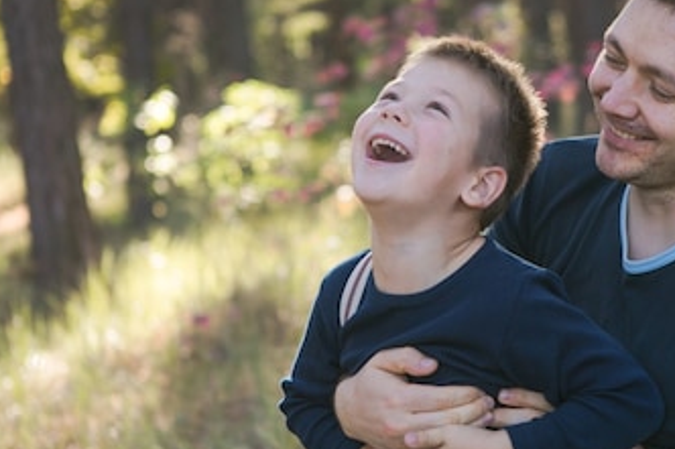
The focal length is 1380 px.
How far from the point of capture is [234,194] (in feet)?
32.3

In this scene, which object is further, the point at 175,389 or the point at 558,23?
the point at 558,23

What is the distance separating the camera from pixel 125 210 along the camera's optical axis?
16526mm

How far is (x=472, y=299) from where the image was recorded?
3.00 m

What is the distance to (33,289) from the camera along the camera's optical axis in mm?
9686

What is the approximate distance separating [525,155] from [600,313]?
1.38 ft

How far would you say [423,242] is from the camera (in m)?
3.10

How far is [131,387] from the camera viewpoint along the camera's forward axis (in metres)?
6.41

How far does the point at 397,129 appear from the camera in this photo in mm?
3121

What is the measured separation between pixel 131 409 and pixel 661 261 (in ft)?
11.3

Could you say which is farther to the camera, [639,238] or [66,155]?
[66,155]

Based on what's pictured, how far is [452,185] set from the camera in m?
3.13

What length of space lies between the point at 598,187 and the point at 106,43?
54.0 feet

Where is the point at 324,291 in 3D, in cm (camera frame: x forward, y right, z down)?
(329, -3, 16)

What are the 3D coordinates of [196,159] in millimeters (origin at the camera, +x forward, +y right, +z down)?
(10525, -1060, -490)

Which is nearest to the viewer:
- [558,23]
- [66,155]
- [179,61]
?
[66,155]

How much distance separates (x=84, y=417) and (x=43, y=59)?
12.4ft

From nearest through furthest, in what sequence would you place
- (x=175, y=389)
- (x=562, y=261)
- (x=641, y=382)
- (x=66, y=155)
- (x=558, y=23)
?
(x=641, y=382)
(x=562, y=261)
(x=175, y=389)
(x=66, y=155)
(x=558, y=23)

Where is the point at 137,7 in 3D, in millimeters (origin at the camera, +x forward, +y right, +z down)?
(15247, -2167, -2366)

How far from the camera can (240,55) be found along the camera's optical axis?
19742mm

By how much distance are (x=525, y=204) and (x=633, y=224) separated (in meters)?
0.44

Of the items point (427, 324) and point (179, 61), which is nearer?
point (427, 324)

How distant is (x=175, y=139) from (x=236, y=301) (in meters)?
7.96
